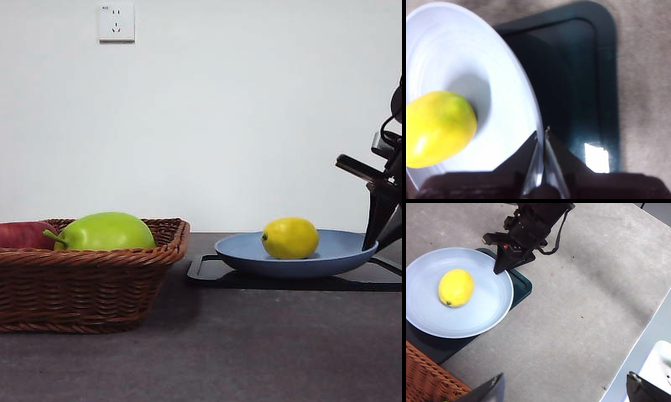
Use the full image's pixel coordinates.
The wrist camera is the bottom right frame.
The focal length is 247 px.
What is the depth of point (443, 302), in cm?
47.7
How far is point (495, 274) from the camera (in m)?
0.534
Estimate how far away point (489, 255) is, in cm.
57.0
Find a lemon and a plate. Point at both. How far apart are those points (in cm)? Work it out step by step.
Lemon: pixel (456, 287), depth ~ 45.2 cm
Plate: pixel (421, 314), depth ~ 44.8 cm
Gap across the image ~ 7.9 cm
Depth gap = 45.2 - 44.8 = 0.4 cm
Total distance = sqrt(gap across the image**2 + depth gap**2) = sqrt(7.9**2 + 0.4**2) = 7.9 cm
